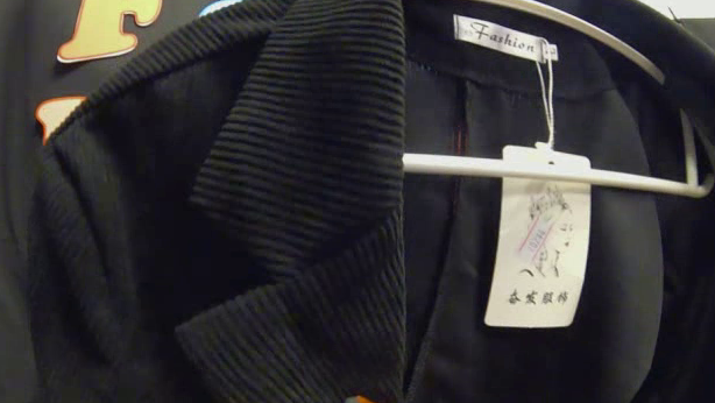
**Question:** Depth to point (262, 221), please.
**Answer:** Point (262, 221) sits about 114 mm away.

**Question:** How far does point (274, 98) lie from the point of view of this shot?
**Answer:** It's roughly 117 mm from the lens.

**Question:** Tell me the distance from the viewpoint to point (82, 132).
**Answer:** Roughly 119 mm from the viewpoint.

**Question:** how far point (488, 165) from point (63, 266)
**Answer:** I get 185 mm.

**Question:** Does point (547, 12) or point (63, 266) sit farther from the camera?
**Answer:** Looks like point (547, 12).

